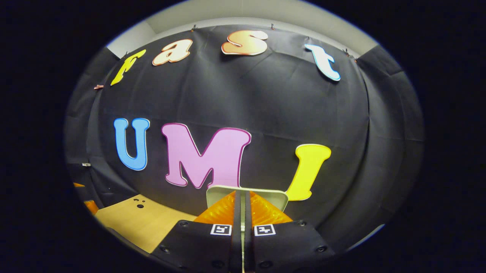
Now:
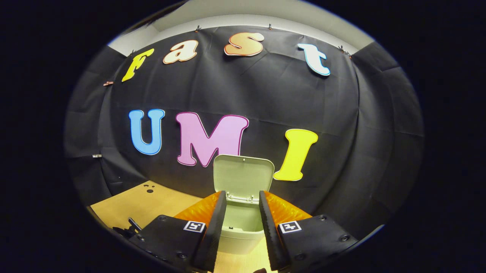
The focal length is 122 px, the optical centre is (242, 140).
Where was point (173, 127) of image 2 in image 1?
[159, 140]
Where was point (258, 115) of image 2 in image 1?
[262, 128]
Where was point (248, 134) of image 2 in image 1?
[250, 153]
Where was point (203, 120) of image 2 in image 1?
[193, 134]
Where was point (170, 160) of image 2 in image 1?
[158, 178]
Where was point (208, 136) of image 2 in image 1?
[200, 154]
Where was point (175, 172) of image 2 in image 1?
[165, 190]
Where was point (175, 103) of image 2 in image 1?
[162, 112]
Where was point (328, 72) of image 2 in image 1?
[338, 77]
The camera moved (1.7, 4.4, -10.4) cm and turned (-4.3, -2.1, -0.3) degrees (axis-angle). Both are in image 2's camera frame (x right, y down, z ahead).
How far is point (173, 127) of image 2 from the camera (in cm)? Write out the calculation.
In image 1: (159, 140)
Lens distortion: too large to triangulate
Depth ≈ 53.4 cm
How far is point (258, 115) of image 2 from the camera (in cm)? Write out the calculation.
In image 1: (262, 128)
Lens distortion: small
With the camera's turn undone = (262, 128) rotated by (4.3, 2.1, 0.3) degrees = (267, 119)
Parallax in x = 267 - 258 = 9 px, too small to triangulate
Depth ≈ 49.8 cm
